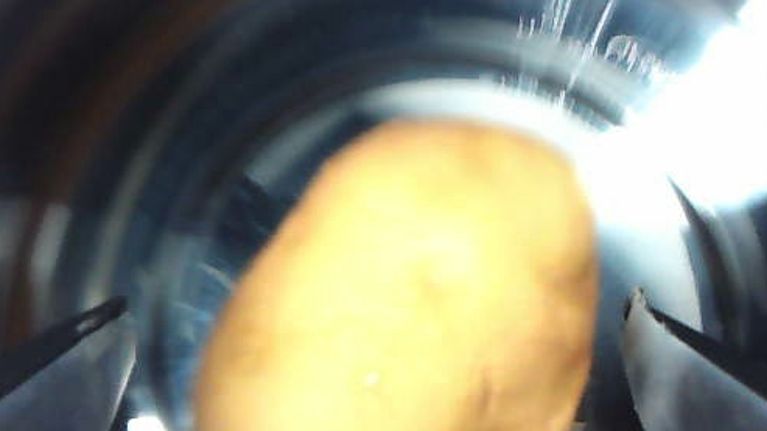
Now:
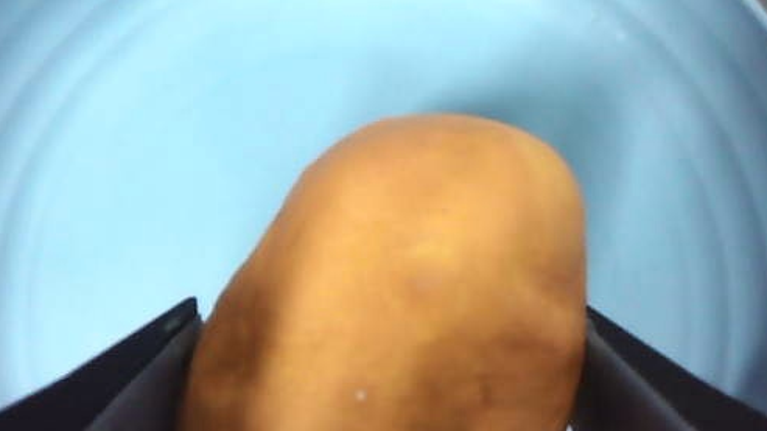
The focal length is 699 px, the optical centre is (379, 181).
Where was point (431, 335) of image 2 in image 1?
moved
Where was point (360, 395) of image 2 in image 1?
moved
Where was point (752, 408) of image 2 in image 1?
on the gripper
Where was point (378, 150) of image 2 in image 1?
moved
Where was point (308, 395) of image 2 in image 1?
moved
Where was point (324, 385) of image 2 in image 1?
moved
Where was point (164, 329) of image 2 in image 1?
on the gripper
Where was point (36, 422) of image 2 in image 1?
on the gripper
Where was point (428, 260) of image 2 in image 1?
moved
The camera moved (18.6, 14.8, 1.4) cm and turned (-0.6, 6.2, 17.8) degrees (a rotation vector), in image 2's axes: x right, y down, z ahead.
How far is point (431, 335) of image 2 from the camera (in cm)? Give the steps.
Same point in image 1: it moved, so can't triangulate
Depth ≈ 9.2 cm
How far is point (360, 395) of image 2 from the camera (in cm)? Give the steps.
Same point in image 1: it moved, so can't triangulate
Depth ≈ 8.8 cm
